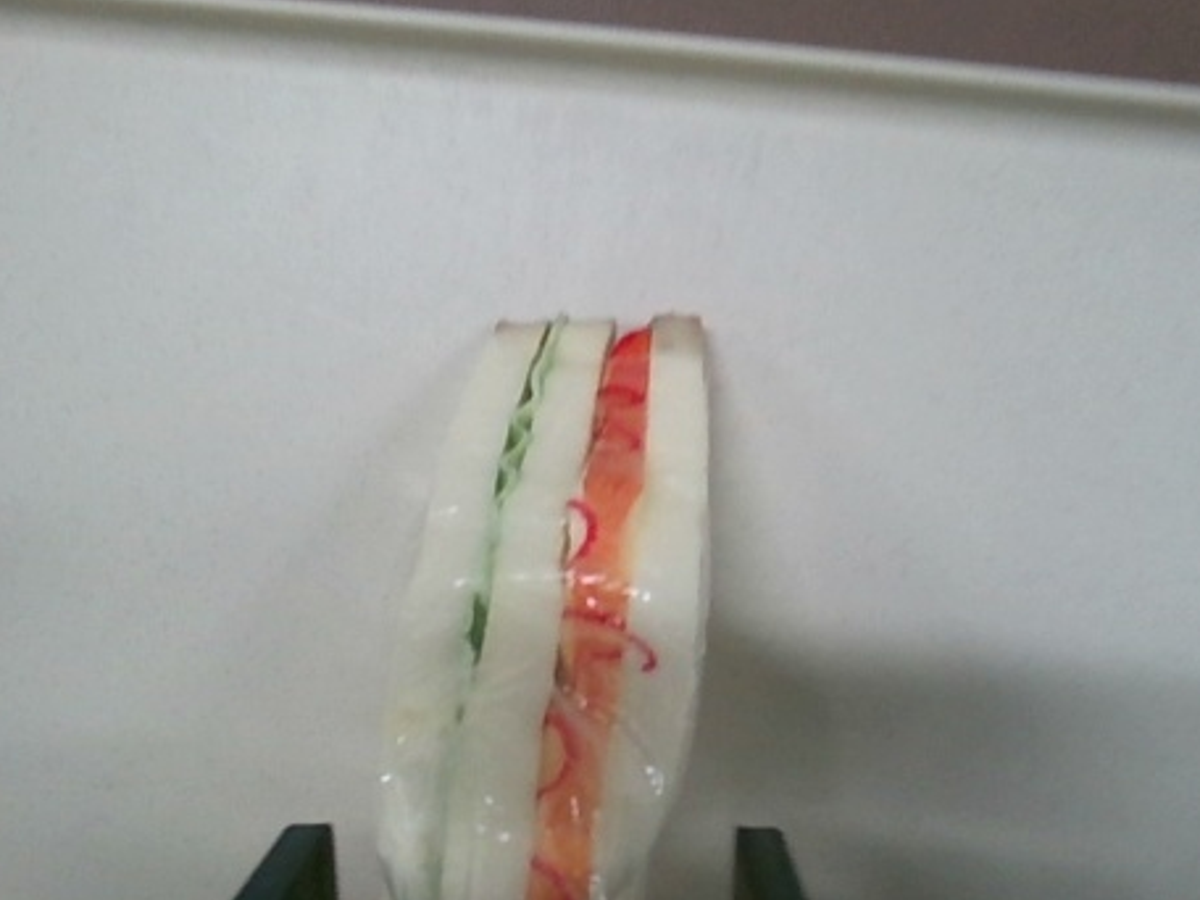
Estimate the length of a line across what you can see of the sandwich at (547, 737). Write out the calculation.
Actual size ≈ 4.8 cm
Edges: (384, 720), (685, 753)
Size in the image = sqrt((685 - 384)^2 + (753 - 720)^2) = 303 px
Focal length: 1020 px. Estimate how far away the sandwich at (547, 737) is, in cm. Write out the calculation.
Distance from the camera = focal length * actual size / size in the image = 1020 * 4.8 / 303 = 16.2 cm
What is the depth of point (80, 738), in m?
0.245
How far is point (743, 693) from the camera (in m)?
0.234
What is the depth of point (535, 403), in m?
0.194
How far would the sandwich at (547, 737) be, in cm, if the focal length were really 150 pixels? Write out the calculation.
Distance from the camera = focal length * actual size / size in the image = 150 * 4.8 / 303 = 2.4 cm
